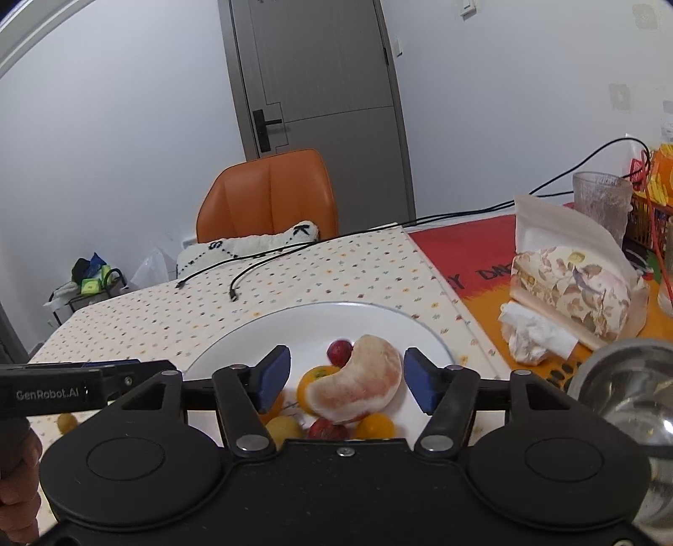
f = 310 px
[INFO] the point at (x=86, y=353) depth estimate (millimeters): 339
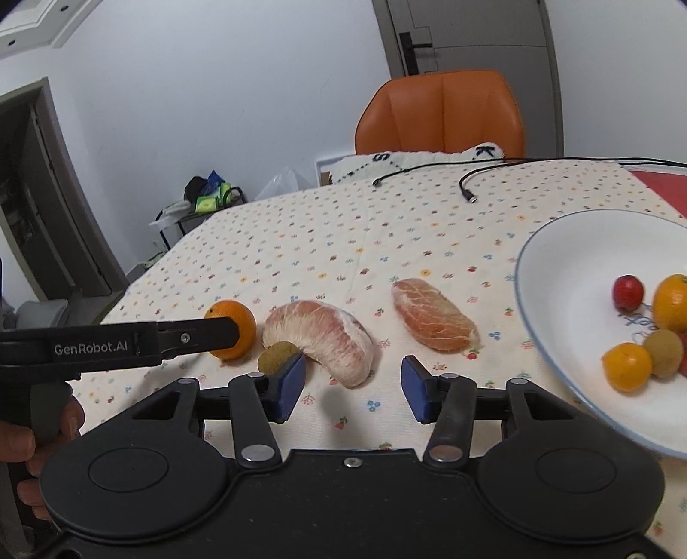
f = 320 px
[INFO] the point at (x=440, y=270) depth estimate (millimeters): 244
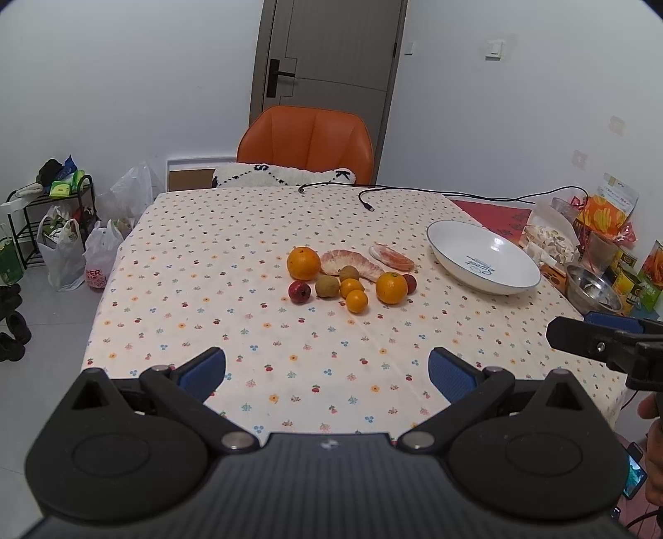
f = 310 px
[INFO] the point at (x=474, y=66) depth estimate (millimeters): 1058
